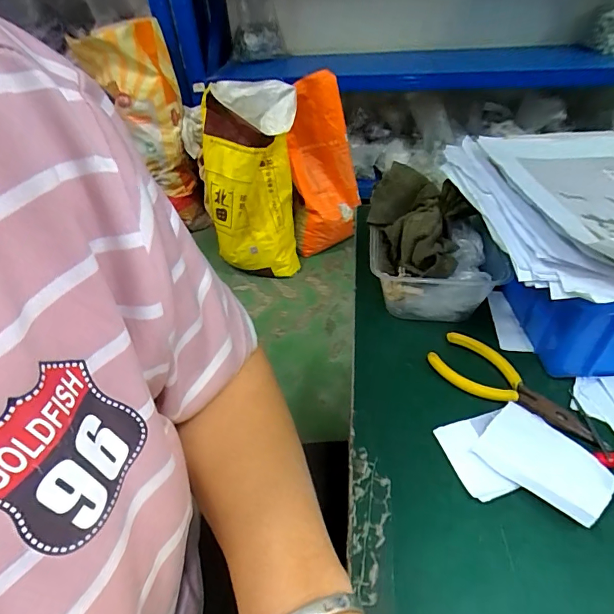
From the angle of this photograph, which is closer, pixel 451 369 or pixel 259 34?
pixel 451 369

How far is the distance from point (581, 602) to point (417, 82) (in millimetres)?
2214

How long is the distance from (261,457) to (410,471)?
0.331ft

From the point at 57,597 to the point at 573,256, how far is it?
0.310 m

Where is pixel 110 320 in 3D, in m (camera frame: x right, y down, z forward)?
(-0.078, 0.005, 0.170)

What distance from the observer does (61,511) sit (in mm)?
154

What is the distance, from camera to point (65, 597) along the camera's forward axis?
0.515 feet

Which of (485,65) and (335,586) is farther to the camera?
(485,65)

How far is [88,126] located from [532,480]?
302 millimetres

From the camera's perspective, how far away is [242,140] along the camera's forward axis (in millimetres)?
1531

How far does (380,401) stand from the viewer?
1.058 feet

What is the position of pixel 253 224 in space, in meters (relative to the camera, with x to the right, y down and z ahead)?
(-0.208, -0.324, 1.671)

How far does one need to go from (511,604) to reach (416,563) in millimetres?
51

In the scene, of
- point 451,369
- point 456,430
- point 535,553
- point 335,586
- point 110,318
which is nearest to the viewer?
point 110,318

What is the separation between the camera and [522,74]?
182.2 centimetres

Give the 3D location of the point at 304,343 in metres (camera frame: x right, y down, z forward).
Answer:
(-0.008, 0.118, 1.396)

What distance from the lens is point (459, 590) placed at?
0.232 meters

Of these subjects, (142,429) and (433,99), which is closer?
(142,429)

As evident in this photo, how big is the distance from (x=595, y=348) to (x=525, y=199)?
4.68 inches

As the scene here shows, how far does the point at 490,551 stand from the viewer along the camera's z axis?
242 mm

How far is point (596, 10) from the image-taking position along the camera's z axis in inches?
47.48

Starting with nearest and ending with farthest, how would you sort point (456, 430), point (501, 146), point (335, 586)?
point (335, 586) < point (456, 430) < point (501, 146)

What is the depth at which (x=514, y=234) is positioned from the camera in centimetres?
29.6
